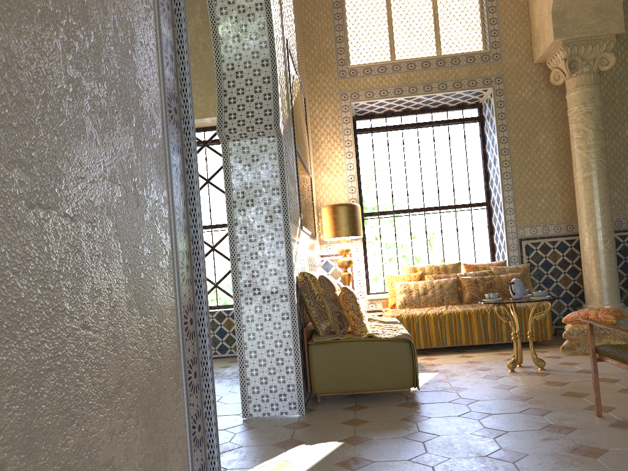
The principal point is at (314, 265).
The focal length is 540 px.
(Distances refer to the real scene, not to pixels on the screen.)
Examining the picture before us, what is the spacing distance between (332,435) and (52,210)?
423 cm

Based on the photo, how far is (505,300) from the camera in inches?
296

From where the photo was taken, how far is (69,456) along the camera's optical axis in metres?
1.38

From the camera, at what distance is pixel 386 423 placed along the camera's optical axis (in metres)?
5.41

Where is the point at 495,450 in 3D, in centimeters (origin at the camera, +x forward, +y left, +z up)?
(437, -146, -149)

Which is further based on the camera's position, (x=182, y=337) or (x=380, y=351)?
(x=380, y=351)

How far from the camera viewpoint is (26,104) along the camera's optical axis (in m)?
1.32

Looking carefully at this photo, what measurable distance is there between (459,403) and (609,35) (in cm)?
755

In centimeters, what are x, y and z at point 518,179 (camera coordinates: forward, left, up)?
(1068, -402, 170)

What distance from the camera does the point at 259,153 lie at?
6056 millimetres

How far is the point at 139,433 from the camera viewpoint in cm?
180

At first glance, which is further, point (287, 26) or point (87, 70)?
point (287, 26)

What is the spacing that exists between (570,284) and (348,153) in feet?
16.6

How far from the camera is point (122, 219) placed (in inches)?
70.9

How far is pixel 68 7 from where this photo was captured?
1.56 metres

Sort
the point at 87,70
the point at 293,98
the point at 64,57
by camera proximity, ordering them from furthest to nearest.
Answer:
the point at 293,98, the point at 87,70, the point at 64,57

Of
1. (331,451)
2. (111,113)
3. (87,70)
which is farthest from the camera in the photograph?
(331,451)

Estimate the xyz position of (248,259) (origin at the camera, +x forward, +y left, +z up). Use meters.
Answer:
(6.05, 0.73, 0.07)

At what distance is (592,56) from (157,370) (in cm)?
1032

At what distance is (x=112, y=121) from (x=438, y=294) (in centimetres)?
878

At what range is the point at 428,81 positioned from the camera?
10.9 metres

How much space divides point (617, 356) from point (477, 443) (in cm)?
144

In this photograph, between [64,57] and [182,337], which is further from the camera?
[182,337]
